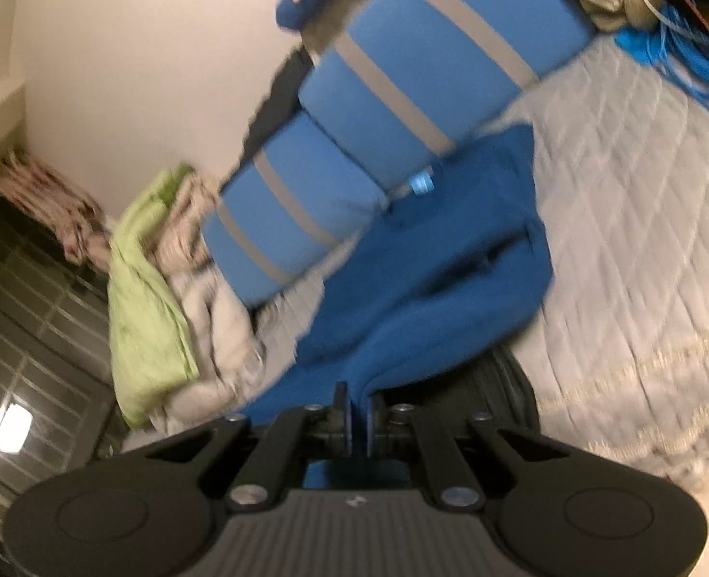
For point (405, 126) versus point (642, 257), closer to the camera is point (642, 257).
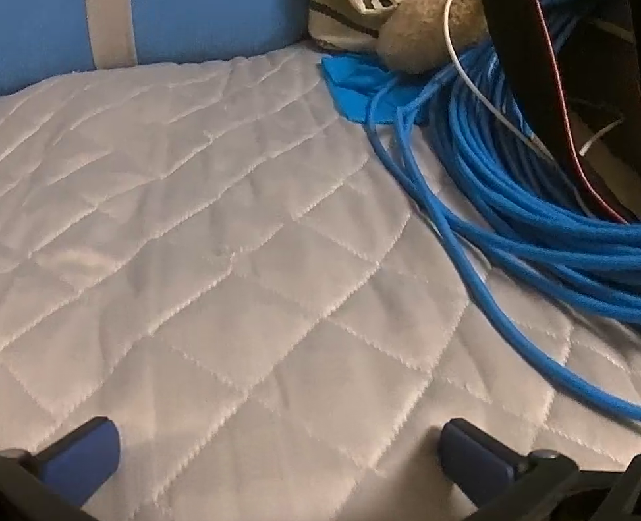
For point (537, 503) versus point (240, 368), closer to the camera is point (537, 503).
